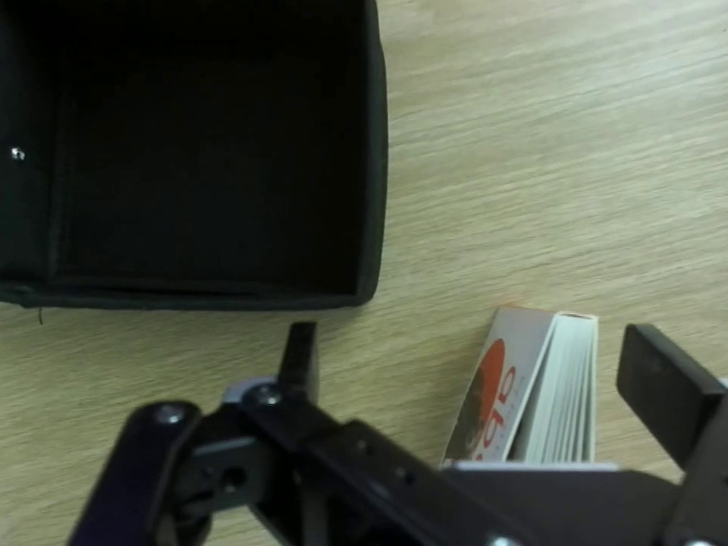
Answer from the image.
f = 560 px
Compare the book at pixel [570, 387] with the surface at [312, 454]: which one is closer to the camera?
the surface at [312, 454]
Is it the surface at [632, 189] or the surface at [164, 524] that's closer to the camera?
the surface at [164, 524]
distance from camera to the surface at [469, 181]?
27.5 centimeters
If I'm looking through this camera, how far away is the surface at [426, 356]?
27.4 centimeters
How far away does the surface at [447, 133] sit from the point where this was shot?
27.7 centimeters
Please estimate how far the surface at [469, 181] lies from the book at pixel [570, 387].
13.4 centimeters
